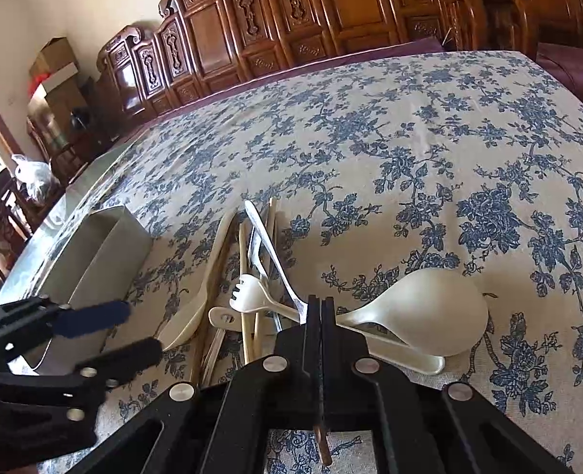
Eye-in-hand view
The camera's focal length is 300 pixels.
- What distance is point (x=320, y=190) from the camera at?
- ~26.6 centimeters
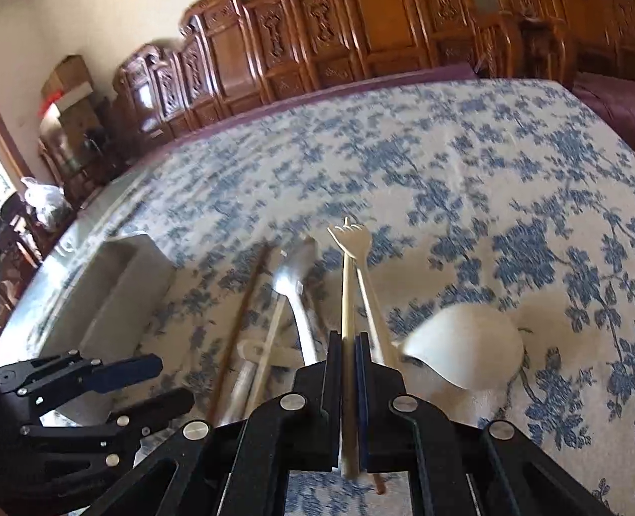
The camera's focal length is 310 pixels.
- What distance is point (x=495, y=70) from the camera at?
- ~62.7 centimeters
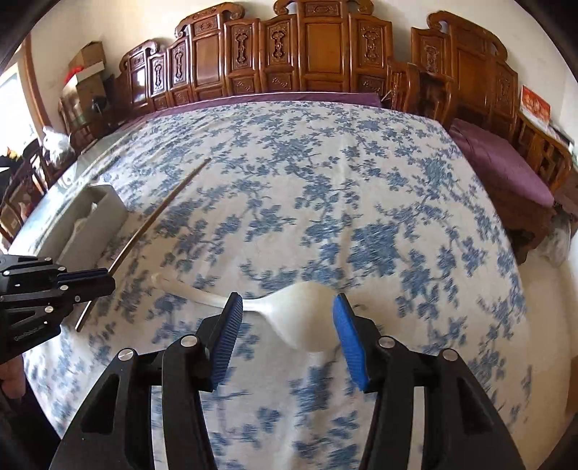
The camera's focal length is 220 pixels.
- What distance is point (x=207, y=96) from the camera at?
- ~110.7 centimeters
